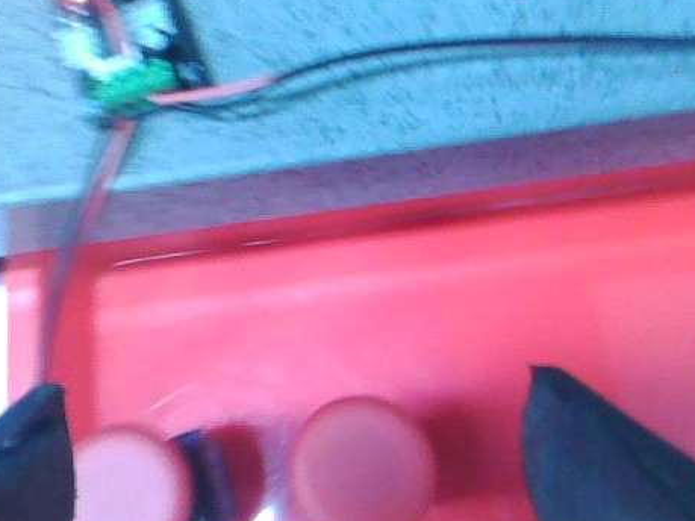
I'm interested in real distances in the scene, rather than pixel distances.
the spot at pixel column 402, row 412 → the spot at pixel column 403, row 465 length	14 millimeters
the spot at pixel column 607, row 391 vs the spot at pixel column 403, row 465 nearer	The spot at pixel column 403, row 465
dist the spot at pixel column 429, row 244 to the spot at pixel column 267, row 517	117 millimeters
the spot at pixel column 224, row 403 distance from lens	279 millimeters
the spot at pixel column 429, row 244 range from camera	293 millimeters
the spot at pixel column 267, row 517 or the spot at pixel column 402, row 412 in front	The spot at pixel column 402, row 412
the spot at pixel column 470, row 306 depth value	287 millimeters
